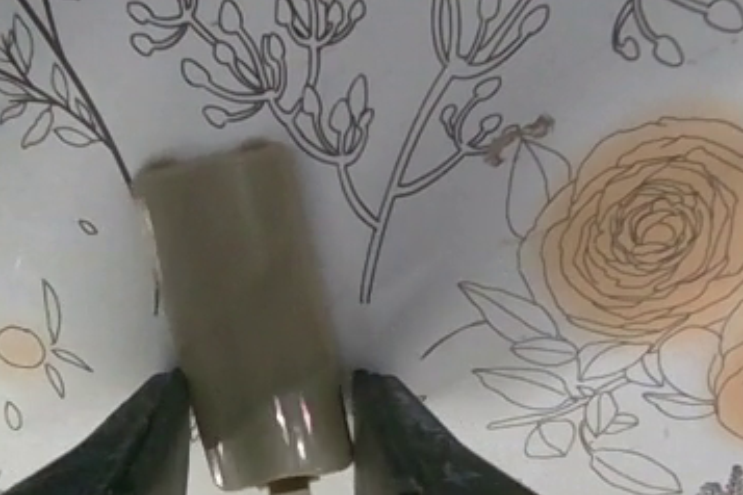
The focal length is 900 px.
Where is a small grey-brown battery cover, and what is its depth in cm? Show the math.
Location: (242, 294)
Opposite edges: (175, 345), (327, 311)
Apparent size = sqrt((327 - 175)^2 + (345 - 311)^2) = 156 px
Real size: about 2.4 cm
Distance = focal length * real size / apparent size = 900 * 2.4 / 156 = 13.8 cm
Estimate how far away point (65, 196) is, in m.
0.132
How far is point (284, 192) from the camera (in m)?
0.131
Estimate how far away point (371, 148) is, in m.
0.129
